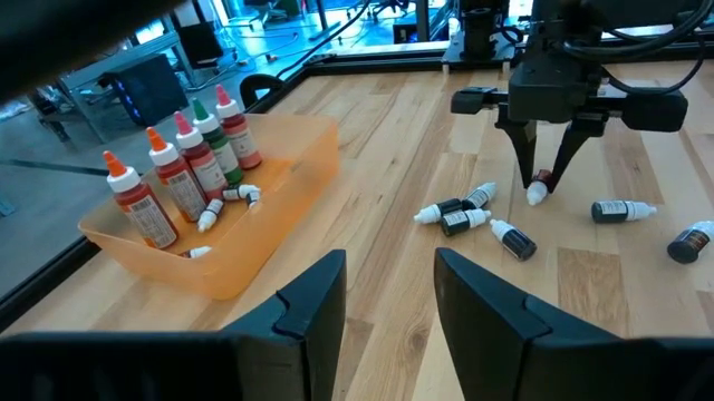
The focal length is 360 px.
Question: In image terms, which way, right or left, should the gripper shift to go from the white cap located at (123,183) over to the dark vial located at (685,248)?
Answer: right

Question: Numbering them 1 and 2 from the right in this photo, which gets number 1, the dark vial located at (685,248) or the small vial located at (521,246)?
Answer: the dark vial

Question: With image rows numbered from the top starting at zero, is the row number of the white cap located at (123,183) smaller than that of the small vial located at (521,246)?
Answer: yes

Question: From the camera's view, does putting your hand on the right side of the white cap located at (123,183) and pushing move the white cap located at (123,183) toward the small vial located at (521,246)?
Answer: no

